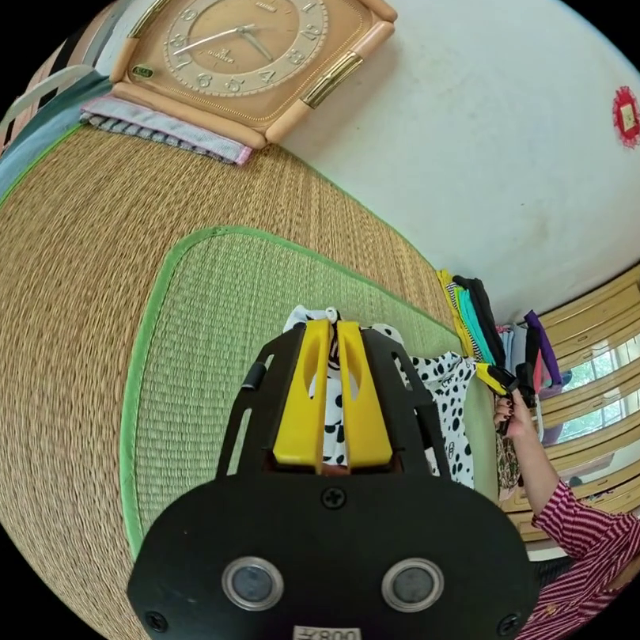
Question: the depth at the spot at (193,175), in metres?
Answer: 0.263

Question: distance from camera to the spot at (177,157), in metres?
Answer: 0.252

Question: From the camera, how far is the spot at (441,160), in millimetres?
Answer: 411

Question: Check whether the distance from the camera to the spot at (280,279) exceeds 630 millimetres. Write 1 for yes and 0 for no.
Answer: 0

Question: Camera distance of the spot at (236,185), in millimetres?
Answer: 309

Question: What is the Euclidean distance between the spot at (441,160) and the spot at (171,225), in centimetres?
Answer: 57.8

